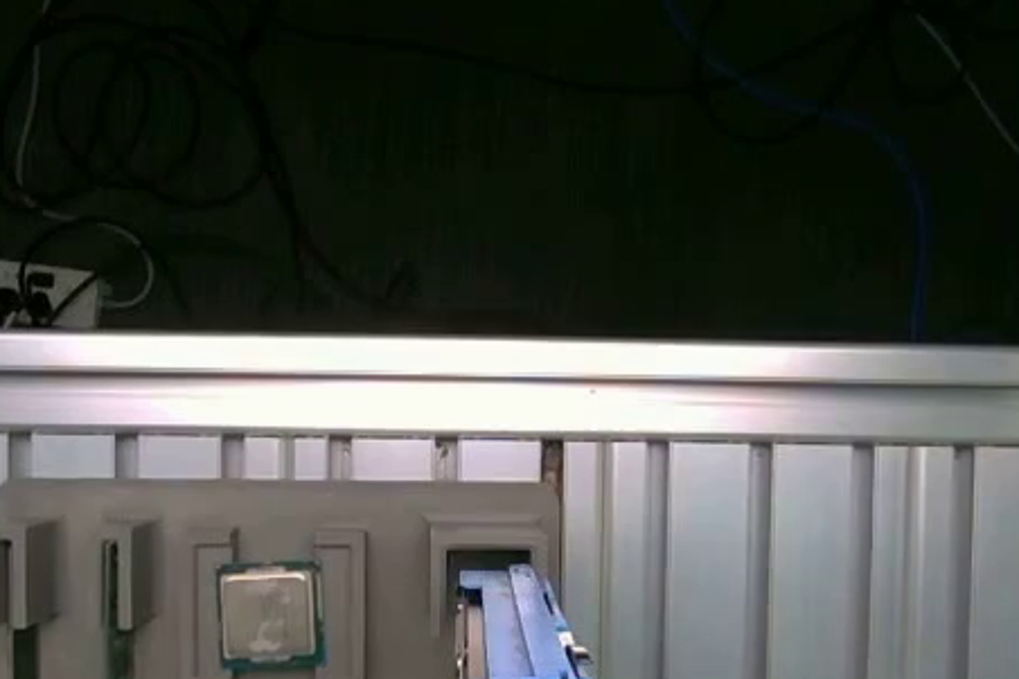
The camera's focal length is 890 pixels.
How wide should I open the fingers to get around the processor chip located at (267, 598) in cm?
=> 3.4
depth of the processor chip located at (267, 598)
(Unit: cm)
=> 31.5
